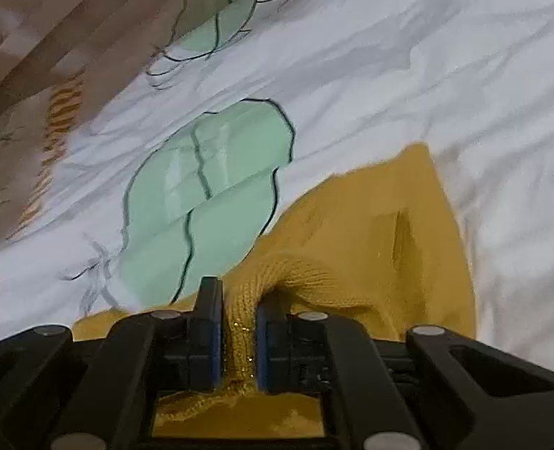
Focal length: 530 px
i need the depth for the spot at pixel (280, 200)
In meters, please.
about 0.400 m
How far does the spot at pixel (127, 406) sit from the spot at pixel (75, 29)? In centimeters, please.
about 131.6 cm
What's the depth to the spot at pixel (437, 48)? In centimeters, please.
about 37.2 cm
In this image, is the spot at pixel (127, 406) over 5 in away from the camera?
no
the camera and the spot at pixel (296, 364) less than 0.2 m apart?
yes
